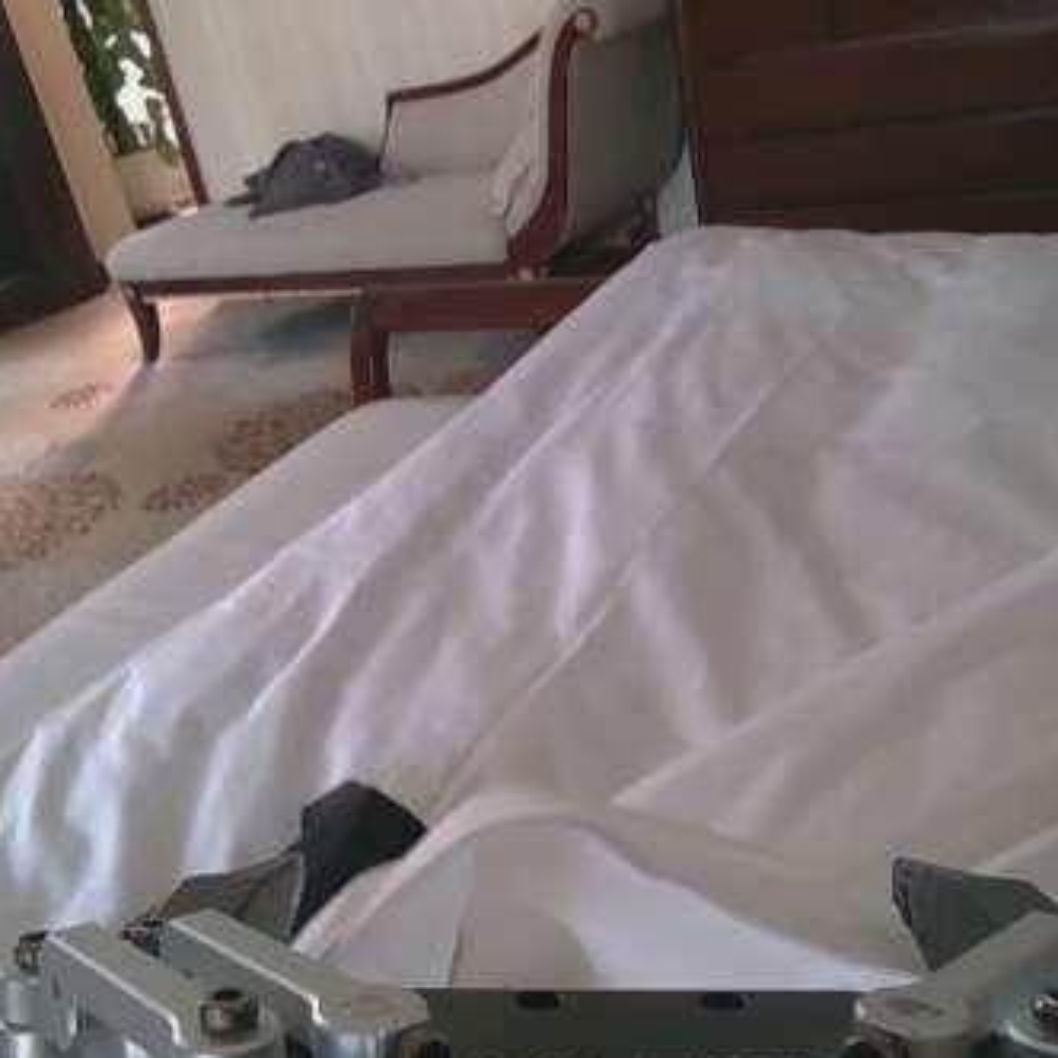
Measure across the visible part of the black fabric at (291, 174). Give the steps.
Real size: about 45.1 cm
Edges: (243, 184), (378, 158)
Size in pixels = sqrt((378 - 243)^2 + (184 - 158)^2) = 137 px
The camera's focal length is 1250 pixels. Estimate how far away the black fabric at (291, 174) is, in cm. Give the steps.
Depth = focal length * real size / size in pixels = 1250 * 45.1 / 137 = 411.5 cm
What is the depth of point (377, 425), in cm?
180.2
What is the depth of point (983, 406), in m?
1.035
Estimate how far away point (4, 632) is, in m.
2.501
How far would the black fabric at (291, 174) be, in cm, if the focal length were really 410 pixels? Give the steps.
Depth = focal length * real size / size in pixels = 410 * 45.1 / 137 = 135.0 cm
